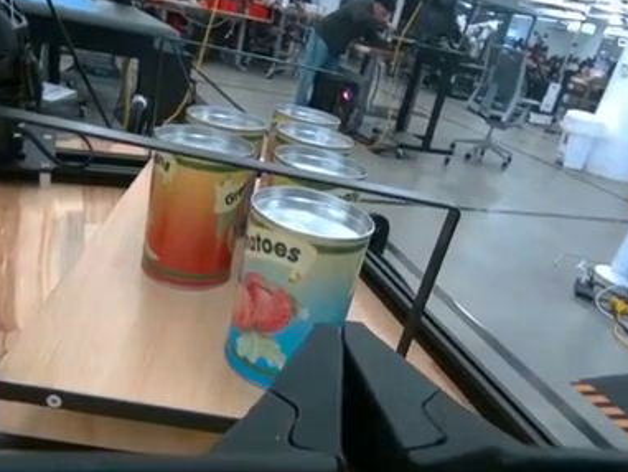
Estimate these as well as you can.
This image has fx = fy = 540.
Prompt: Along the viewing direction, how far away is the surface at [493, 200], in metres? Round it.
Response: Maybe 4.1 m.

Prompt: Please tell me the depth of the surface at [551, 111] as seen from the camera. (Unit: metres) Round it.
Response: 5.2 m from the camera.

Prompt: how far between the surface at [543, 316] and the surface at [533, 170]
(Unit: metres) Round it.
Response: About 3.0 m, straight-line.

